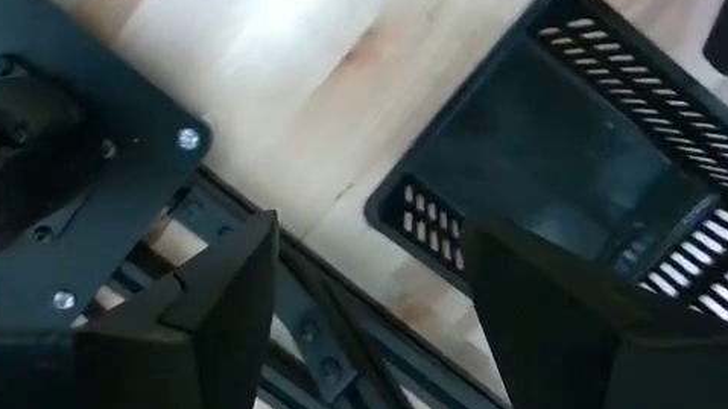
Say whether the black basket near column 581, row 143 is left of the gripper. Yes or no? no
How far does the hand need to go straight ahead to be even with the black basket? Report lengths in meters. 0.123
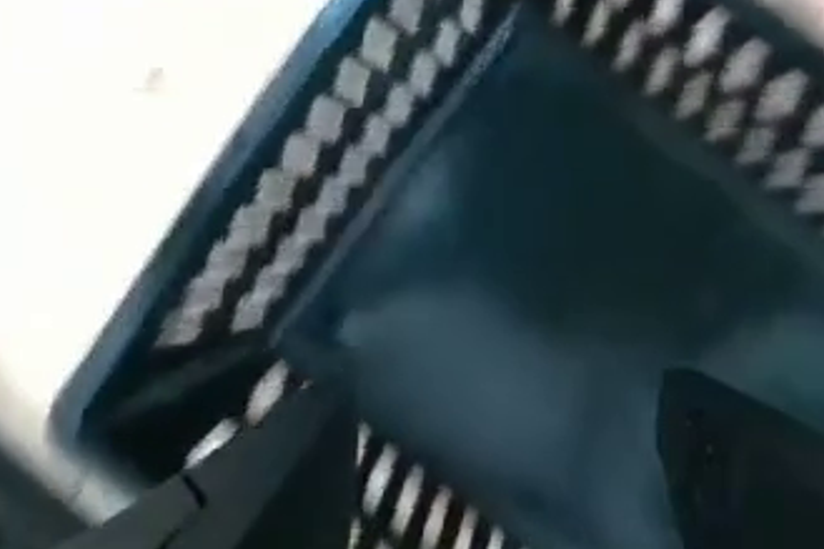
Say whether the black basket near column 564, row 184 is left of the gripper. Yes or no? no
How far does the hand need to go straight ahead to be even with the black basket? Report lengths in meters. 0.058
